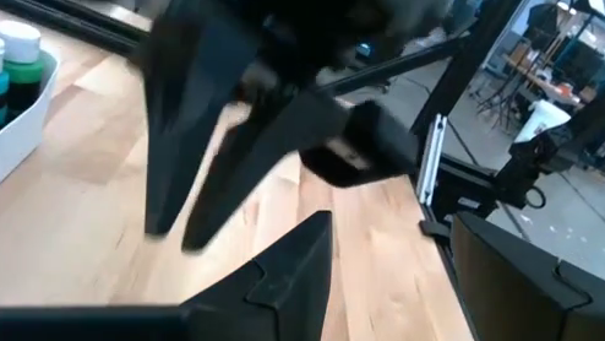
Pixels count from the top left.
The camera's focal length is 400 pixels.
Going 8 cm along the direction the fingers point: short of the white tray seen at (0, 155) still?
Yes

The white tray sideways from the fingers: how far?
Left by 26.7 cm

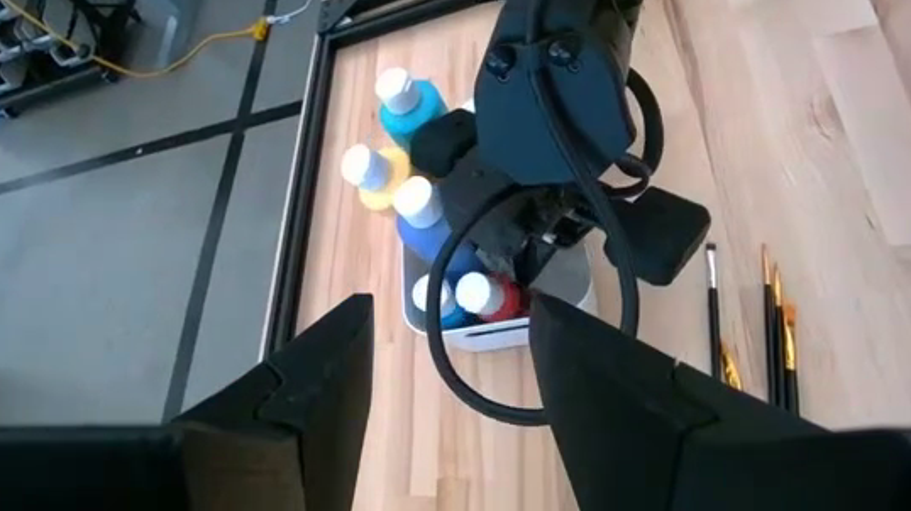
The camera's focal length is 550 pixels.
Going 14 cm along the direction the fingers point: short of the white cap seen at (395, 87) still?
Yes

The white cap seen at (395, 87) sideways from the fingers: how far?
Left by 1.9 cm

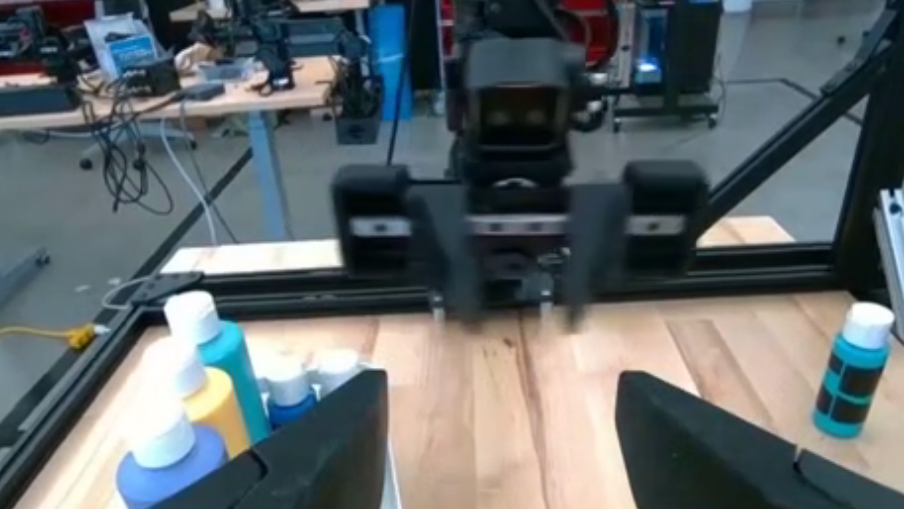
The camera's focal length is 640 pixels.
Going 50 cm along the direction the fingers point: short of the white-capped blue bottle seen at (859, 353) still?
No

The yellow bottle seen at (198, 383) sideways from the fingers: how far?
Left by 14.3 cm

